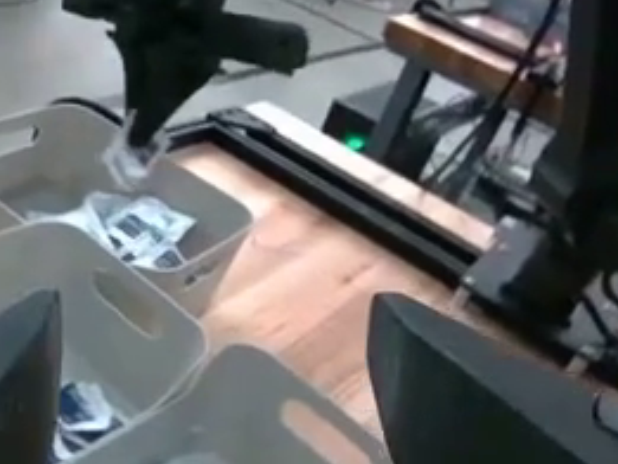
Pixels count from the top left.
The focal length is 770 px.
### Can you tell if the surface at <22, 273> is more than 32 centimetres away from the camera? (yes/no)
Yes.

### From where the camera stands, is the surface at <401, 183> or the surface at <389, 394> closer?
the surface at <389, 394>

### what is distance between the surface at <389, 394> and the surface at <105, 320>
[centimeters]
Roughly 39.1 centimetres.

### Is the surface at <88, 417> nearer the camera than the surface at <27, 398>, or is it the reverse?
The surface at <27, 398> is nearer the lens.

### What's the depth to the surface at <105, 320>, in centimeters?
Close to 46.7 centimetres.

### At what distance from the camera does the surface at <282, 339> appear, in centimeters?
Estimated at 59.5 centimetres.

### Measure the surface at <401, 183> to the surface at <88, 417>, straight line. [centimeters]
59.4 centimetres or so.

